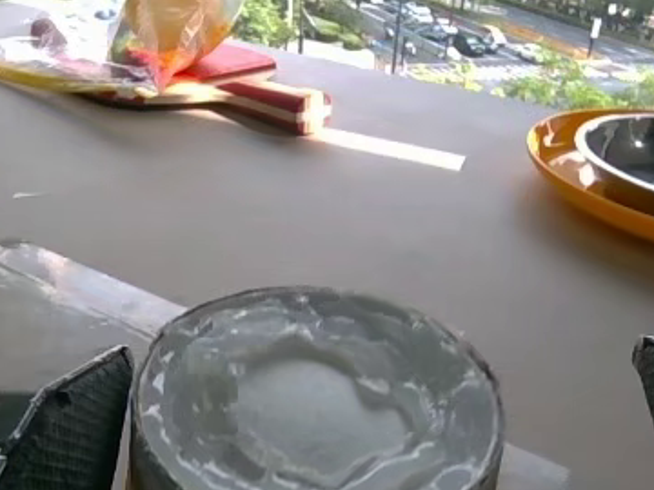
<question>Which is farther out, the surface at (182,235) or the surface at (226,104)?</question>
<answer>the surface at (226,104)</answer>
<question>Give me the depth of the surface at (384,231). A rough figure will do.</question>
<answer>approximately 339mm</answer>
<question>For this image, determine the depth of the surface at (569,131). A rough figure will do.</question>
<answer>approximately 449mm</answer>
<question>Need depth of the surface at (442,342) from the camera. A rough figure will do.</question>
<answer>approximately 96mm</answer>
<question>How far does the camera sit from the surface at (15,427)? A rough figure will do.</question>
<answer>approximately 70mm</answer>
<question>The surface at (442,342) and the surface at (344,420): distance? A rough figure will do.</question>
<answer>approximately 19mm</answer>
<question>Measure the surface at (15,427) to the surface at (569,131), straight line. A rough figure will do.</question>
<answer>approximately 428mm</answer>
